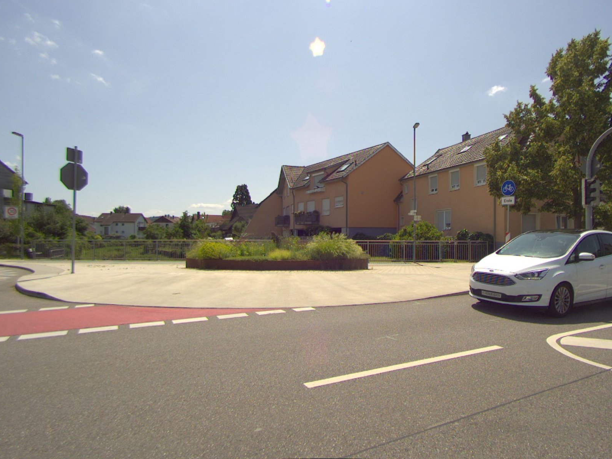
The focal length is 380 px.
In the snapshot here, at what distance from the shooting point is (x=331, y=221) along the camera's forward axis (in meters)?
36.7

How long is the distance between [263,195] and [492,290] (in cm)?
4562

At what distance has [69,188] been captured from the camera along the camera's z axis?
13.5m

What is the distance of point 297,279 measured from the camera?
10615 millimetres

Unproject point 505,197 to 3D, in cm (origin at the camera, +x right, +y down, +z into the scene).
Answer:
(782, -120, 1431)

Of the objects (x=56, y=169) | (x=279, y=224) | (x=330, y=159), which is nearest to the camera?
(x=56, y=169)

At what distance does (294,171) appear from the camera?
150 ft

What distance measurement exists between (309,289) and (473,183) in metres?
20.7

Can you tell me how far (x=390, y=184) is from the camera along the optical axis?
35.5 meters

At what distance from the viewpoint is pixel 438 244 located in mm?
24094

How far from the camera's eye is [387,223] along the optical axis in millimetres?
35333

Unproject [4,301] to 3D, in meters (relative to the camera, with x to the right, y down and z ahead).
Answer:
(-6.08, 1.41, 8.00)

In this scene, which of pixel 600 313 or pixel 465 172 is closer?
pixel 600 313

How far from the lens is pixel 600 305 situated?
7368 millimetres

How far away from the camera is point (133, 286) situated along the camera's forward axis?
31.2 ft

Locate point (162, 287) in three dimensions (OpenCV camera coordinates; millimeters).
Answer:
(-3407, 1339, 9206)

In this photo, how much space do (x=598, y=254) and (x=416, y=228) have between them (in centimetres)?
1790

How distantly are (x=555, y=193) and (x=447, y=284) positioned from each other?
11.9m

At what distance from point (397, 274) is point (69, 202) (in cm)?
1136

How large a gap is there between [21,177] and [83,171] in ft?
71.9

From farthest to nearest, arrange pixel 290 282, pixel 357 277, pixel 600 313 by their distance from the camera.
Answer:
pixel 357 277
pixel 290 282
pixel 600 313

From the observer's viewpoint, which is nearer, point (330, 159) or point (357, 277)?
point (357, 277)

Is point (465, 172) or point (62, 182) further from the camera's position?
point (465, 172)
